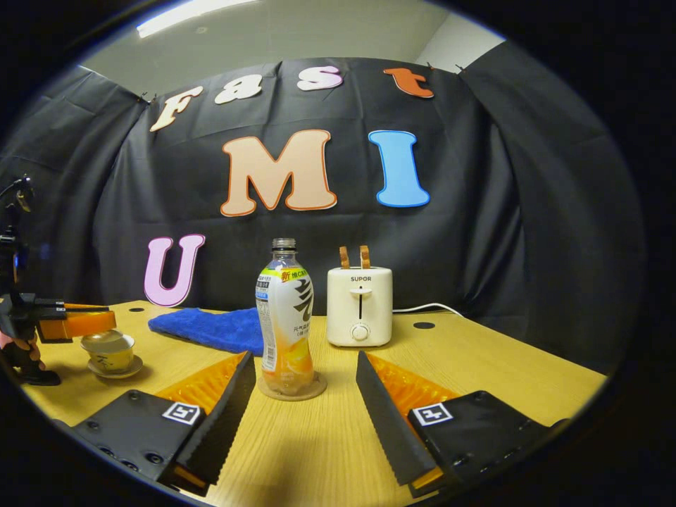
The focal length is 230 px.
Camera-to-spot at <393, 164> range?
approx. 75.0 centimeters
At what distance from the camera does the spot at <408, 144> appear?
approx. 74.6 centimeters
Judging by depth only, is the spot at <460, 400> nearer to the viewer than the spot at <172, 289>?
yep
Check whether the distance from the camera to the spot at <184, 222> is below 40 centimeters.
nope
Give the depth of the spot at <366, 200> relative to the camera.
approx. 75.9 centimeters
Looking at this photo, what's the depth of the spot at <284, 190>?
approx. 77.0 centimeters
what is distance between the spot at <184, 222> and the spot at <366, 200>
approx. 72.6 centimeters
